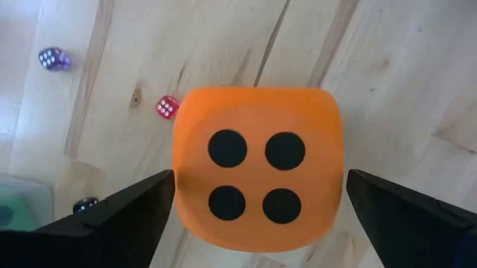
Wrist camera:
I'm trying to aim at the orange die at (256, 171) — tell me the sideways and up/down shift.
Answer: left by 0.3 cm, then up by 0.3 cm
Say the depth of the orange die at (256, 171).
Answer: 11.0 cm
